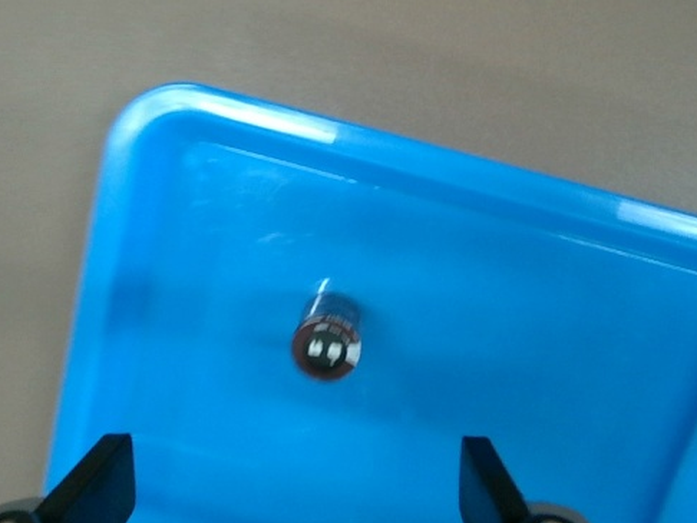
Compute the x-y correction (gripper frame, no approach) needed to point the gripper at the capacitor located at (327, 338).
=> Move the gripper 0.3 inches to the right and 0.8 inches up.
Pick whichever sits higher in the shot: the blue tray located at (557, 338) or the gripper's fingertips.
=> The blue tray located at (557, 338) is higher in the shot.
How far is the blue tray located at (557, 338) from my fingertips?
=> Distance is 6.7 inches.
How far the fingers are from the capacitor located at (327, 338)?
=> It's 3.3 inches.
